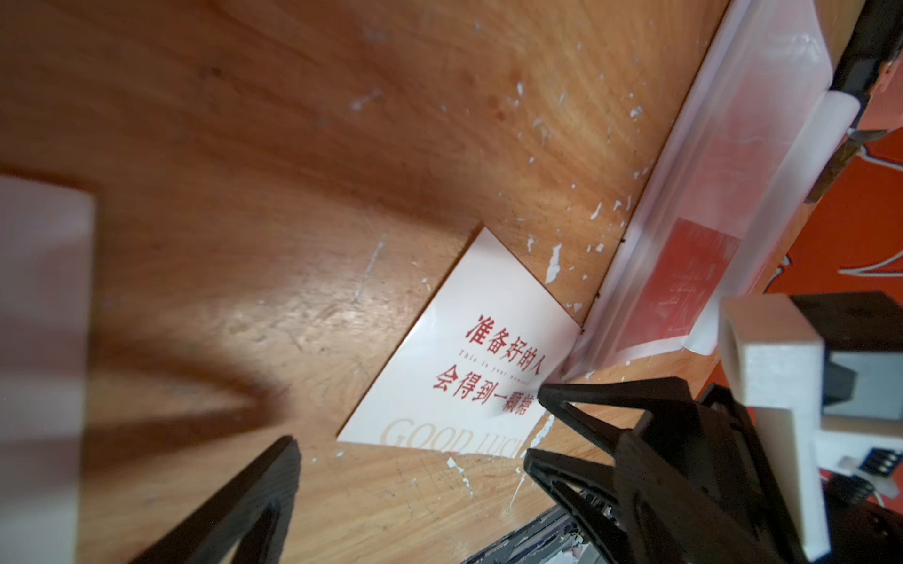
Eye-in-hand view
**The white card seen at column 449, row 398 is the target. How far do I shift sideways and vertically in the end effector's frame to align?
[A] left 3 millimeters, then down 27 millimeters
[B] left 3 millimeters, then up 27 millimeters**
A

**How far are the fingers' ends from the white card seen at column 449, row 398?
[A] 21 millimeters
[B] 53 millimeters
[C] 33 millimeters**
B

